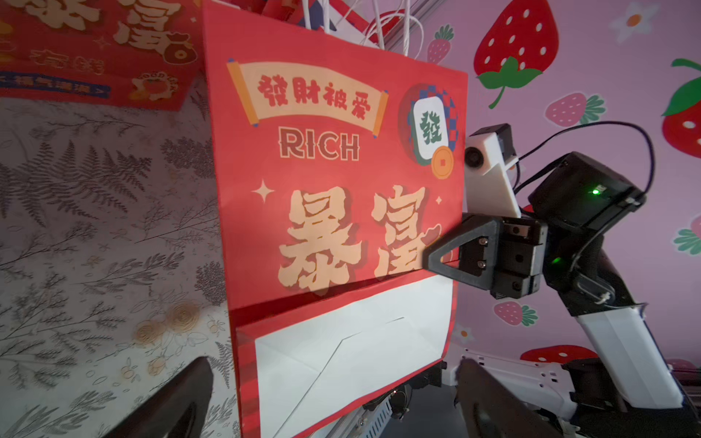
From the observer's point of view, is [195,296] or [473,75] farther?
[473,75]

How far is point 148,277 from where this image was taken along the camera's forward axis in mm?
304

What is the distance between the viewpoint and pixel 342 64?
0.488 feet

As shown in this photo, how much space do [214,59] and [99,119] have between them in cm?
35.9

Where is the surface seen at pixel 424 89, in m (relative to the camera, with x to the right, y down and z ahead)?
(0.055, -0.090, 0.188)

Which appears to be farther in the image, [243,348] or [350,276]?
[350,276]

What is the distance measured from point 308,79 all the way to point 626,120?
2.251ft

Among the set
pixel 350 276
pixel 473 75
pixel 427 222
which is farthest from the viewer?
pixel 473 75

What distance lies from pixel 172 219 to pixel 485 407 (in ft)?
1.342

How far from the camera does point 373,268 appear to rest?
17.7 cm

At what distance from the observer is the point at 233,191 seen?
0.406ft

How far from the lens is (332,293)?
160 mm

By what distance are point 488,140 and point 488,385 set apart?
0.190 meters

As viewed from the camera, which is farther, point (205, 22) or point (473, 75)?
point (473, 75)

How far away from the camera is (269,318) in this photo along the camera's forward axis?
5.41 inches

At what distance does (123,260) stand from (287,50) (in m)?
0.323

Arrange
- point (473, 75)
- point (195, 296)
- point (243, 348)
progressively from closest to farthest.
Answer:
point (243, 348)
point (195, 296)
point (473, 75)

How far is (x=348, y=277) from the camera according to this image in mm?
166

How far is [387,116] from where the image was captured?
17.2 centimetres

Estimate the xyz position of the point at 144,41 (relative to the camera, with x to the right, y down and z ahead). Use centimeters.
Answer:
(-23.8, -19.3, 28.2)

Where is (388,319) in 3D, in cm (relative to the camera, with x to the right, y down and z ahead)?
(2.9, 7.4, 19.1)

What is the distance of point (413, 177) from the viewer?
191 mm

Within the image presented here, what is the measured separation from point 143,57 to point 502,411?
44.5 cm
